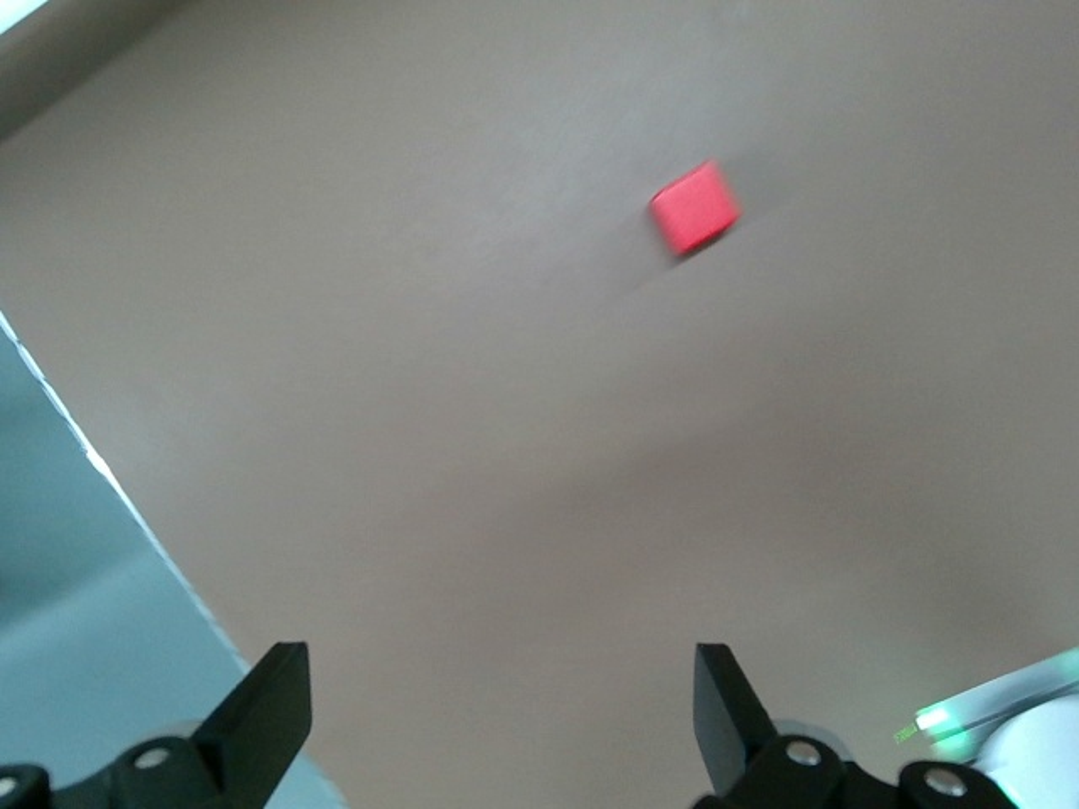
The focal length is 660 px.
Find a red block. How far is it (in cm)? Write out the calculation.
Location: (697, 209)
Endpoints: (676, 181), (712, 238)
Size in the image = √((712 - 676)² + (238 - 181)²) = 67 px
Real size ≈ 5.2 cm
Depth = focal length × real size / size in the image = 660 × 5.2 / 67 = 51.2 cm
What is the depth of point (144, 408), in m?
0.589
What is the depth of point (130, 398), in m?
0.588
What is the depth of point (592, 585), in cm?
60.8
